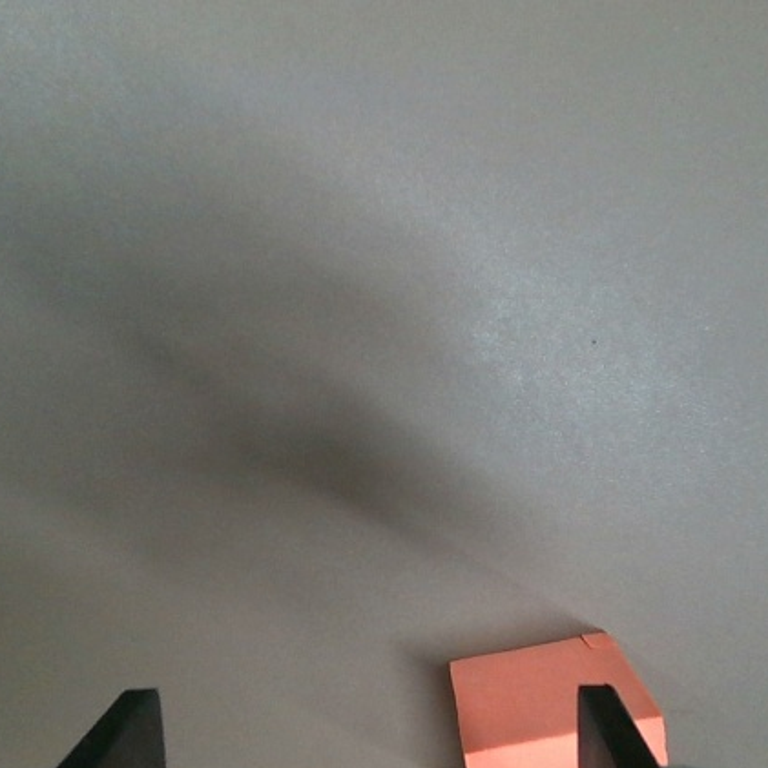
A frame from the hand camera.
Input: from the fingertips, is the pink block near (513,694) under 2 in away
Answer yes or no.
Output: no
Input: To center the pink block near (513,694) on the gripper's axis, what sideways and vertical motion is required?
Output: right by 1.7 in; down by 1.4 in
